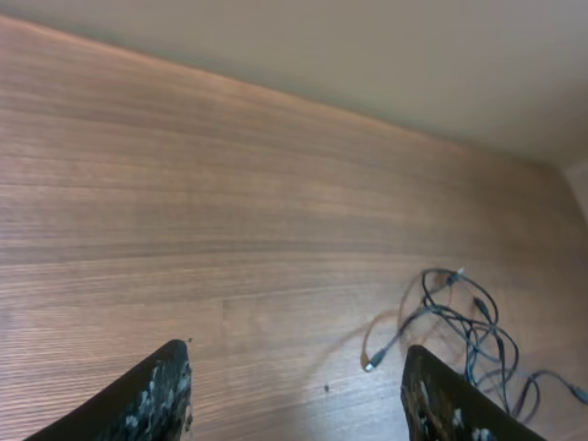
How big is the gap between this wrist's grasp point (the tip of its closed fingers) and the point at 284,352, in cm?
30.8

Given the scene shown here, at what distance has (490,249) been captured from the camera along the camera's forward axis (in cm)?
65.9

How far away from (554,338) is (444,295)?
0.27 meters

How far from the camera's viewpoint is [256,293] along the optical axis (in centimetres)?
39.9

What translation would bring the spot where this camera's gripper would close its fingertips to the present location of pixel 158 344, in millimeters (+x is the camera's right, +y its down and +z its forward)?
(-114, 70, 237)

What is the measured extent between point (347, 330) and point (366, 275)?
0.262 ft

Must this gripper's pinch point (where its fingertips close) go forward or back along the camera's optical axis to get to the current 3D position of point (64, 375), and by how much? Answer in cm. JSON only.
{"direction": "forward", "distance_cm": 19.5}

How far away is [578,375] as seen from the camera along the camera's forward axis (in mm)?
644

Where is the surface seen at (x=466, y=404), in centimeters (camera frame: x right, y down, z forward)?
(2.8, 3.0, 6.4)

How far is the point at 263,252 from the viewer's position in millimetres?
424

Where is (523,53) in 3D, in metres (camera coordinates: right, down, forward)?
(0.336, -0.244, 0.569)

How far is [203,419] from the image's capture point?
326 millimetres

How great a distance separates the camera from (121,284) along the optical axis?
0.34 meters

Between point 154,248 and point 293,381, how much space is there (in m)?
0.18

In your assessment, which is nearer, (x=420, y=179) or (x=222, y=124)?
(x=222, y=124)

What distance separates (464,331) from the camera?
540 mm

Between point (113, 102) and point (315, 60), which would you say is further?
point (315, 60)

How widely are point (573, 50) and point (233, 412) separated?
677mm

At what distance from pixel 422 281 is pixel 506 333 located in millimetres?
178

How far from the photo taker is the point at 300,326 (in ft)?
1.34

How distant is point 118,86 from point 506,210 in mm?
685

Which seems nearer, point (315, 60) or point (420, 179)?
point (315, 60)

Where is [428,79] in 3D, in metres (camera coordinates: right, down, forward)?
(0.200, -0.211, 0.588)

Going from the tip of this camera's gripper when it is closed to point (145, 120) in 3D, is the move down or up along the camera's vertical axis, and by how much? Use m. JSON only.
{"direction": "up", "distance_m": 0.138}

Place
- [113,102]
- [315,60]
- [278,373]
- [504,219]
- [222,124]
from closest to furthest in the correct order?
[278,373] → [113,102] → [222,124] → [315,60] → [504,219]

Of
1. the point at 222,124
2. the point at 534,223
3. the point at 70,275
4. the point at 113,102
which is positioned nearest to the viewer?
the point at 70,275

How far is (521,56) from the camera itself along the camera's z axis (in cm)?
57.7
